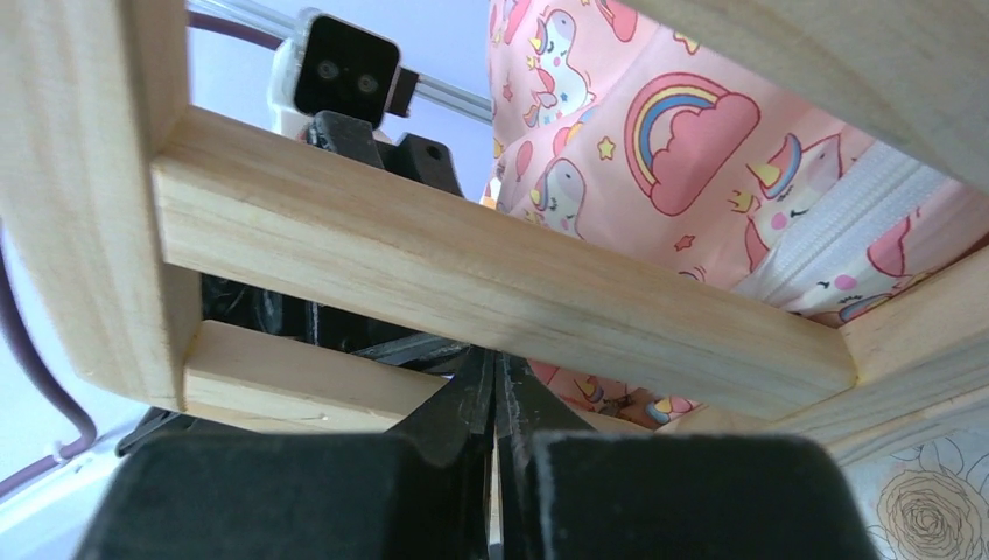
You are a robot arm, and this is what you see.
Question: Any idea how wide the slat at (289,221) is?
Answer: 1.2 in

